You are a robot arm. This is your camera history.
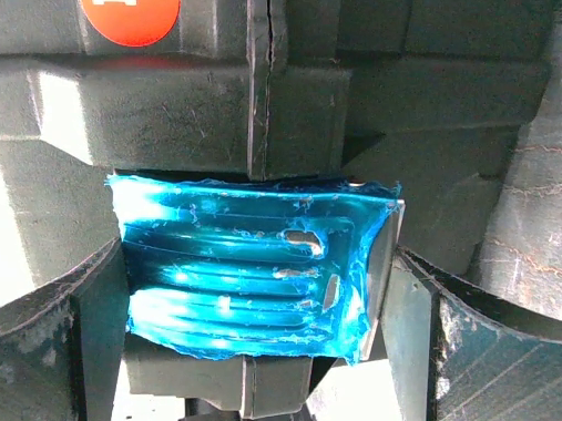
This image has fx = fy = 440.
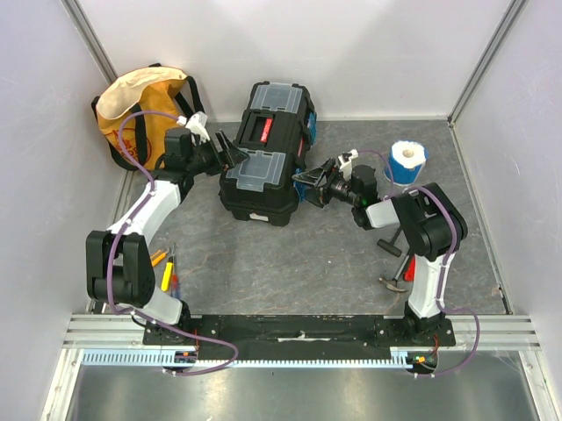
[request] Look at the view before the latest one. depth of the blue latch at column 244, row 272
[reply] 11.9 cm.
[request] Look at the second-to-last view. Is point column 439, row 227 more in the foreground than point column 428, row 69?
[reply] Nope.
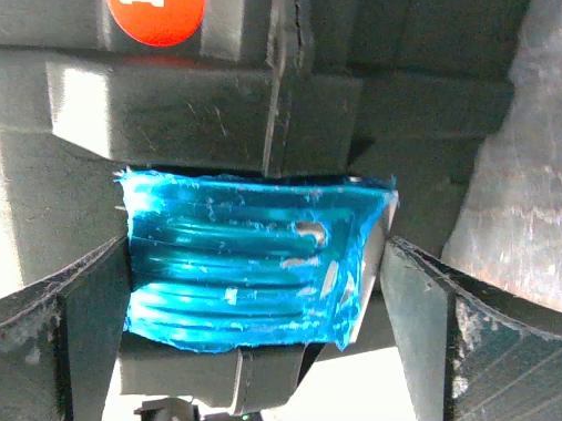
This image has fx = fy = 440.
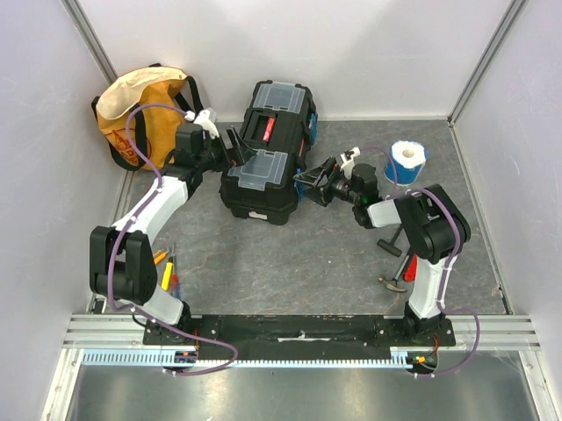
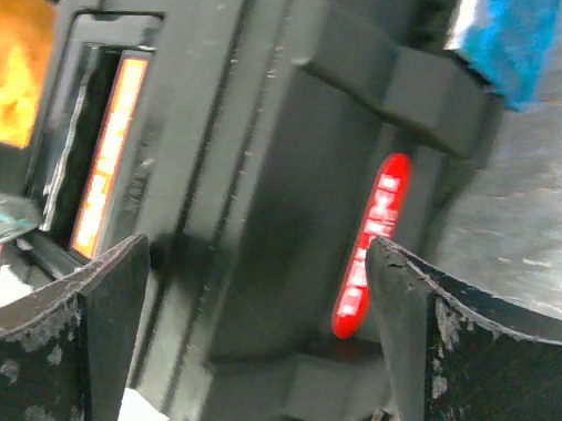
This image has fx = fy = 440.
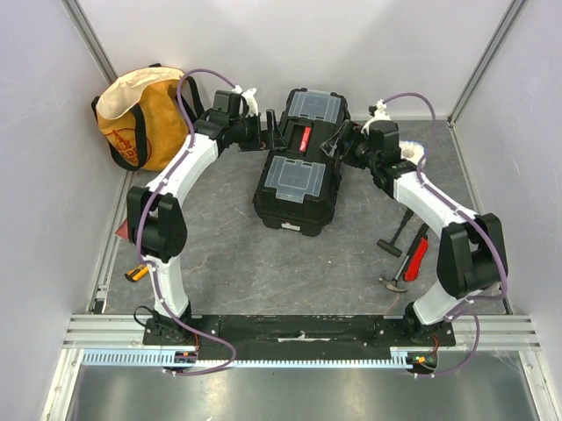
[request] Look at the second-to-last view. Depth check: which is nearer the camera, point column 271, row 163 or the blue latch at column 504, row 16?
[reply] Point column 271, row 163.
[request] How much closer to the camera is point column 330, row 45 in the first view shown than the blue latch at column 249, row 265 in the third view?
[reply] 2.5 cm.
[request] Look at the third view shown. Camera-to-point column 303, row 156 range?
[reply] 12.2 cm.
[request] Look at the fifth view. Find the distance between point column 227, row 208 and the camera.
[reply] 14.1 cm.
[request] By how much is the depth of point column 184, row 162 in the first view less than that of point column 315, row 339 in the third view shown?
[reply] 3.8 cm.
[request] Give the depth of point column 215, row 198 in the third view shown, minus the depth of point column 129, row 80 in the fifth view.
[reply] -5.3 cm.
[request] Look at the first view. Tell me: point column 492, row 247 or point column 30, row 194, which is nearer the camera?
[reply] Point column 30, row 194.
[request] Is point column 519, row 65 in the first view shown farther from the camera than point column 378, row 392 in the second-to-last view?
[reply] Nope.
